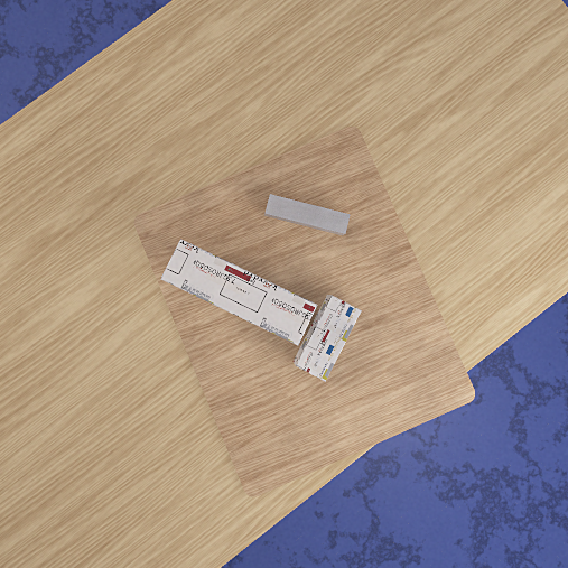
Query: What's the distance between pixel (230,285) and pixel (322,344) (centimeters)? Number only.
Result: 20.4
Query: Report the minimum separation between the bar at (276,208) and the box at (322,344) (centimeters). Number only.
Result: 8.1
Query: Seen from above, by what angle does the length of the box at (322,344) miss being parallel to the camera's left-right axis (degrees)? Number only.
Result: 62
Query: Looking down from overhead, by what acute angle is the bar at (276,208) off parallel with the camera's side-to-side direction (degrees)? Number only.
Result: 14
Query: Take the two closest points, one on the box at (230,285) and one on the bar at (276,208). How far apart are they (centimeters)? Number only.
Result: 8.1
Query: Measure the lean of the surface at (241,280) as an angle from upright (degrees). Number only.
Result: 90
